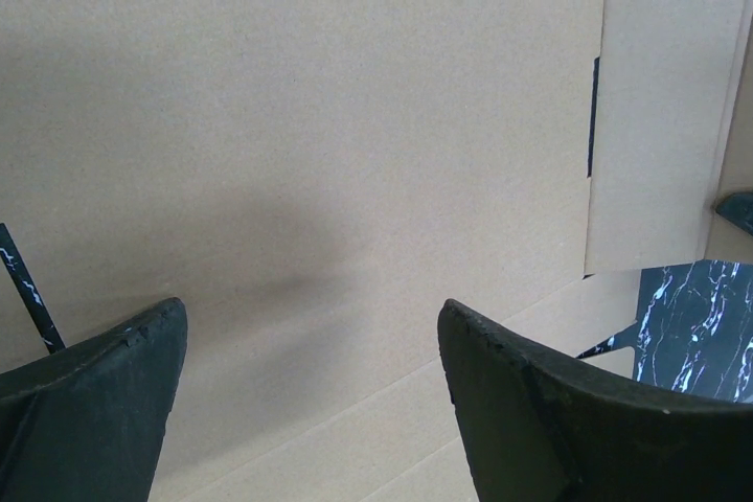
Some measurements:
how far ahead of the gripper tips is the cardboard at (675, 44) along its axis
14.4 cm
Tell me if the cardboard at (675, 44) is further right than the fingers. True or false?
true
